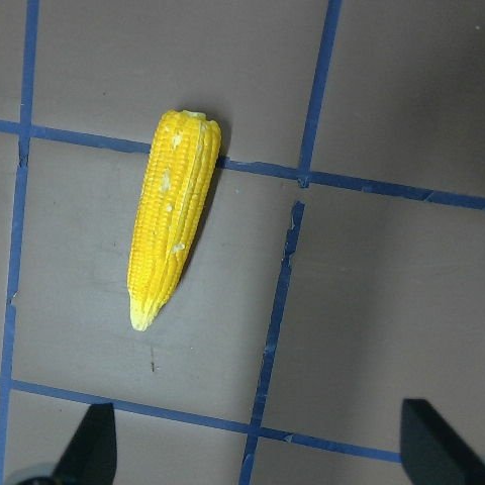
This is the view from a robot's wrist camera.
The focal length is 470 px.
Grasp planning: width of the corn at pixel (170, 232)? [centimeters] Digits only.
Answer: 4.9
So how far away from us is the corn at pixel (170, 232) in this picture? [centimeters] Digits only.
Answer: 35.9
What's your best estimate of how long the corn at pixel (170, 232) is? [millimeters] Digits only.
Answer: 185
